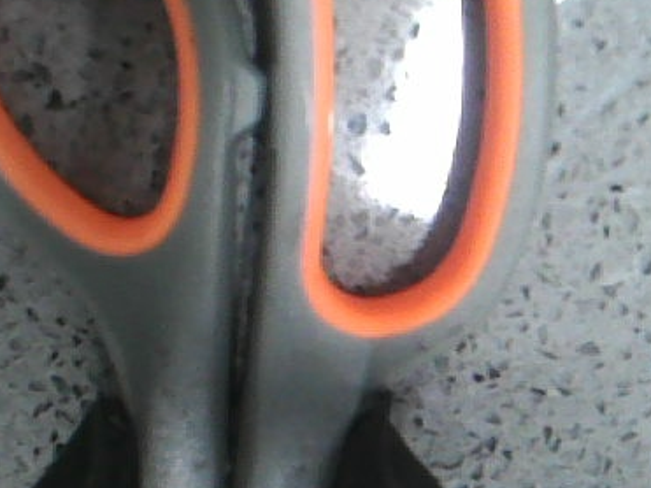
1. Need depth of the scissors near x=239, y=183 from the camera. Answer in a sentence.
Seen from the camera, the scissors near x=239, y=183 lies at a depth of 11.1 cm.
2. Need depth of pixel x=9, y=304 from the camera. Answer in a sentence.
Seen from the camera, pixel x=9, y=304 lies at a depth of 11.7 cm.
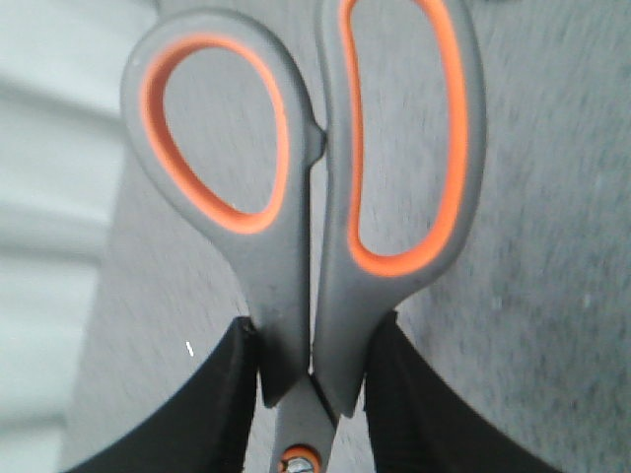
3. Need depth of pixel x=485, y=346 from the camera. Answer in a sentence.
Seen from the camera, pixel x=485, y=346 lies at a depth of 25.5 cm.
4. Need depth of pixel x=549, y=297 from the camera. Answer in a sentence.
Seen from the camera, pixel x=549, y=297 lies at a depth of 24.0 cm.
